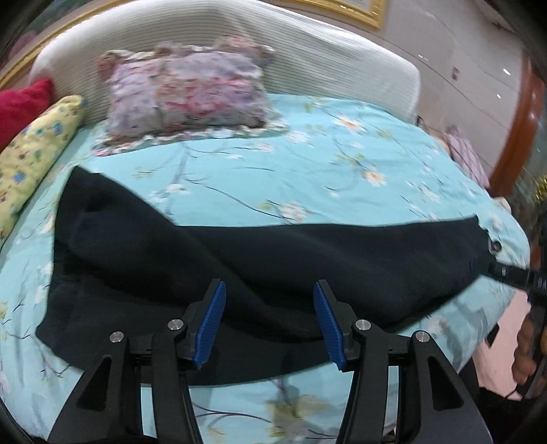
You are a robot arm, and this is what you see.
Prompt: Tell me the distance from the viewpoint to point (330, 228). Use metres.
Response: 0.238

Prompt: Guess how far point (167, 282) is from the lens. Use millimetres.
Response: 151

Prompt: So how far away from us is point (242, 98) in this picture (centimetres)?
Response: 39.5

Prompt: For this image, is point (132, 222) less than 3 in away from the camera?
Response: No.

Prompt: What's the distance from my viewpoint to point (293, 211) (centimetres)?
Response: 28.5

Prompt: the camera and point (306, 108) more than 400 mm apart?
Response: Yes.

